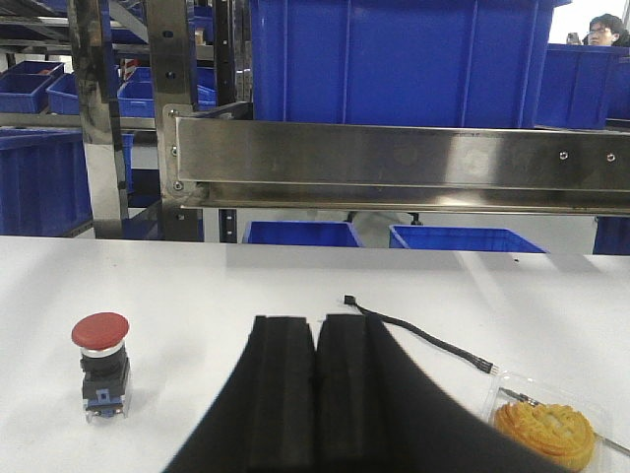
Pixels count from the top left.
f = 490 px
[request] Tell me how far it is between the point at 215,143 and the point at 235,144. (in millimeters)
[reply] 22 mm
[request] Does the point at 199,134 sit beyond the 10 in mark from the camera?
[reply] yes
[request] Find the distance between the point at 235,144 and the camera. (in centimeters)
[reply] 53 cm
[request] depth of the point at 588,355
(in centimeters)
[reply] 46 cm
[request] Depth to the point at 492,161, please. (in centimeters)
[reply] 56 cm
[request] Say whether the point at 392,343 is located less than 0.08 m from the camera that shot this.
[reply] no
